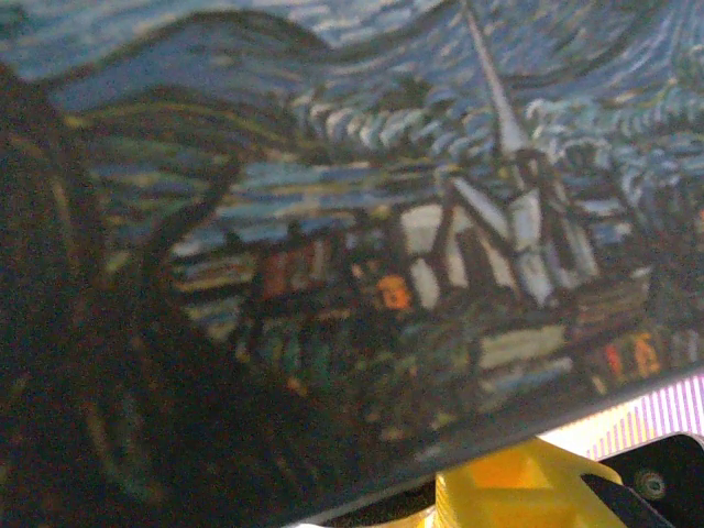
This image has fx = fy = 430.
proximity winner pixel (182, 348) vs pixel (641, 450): Pixel (182, 348).
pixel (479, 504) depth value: 6 cm.
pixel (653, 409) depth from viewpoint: 55 cm.
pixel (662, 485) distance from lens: 13 cm.
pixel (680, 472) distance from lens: 13 cm.
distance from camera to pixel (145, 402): 5 cm.
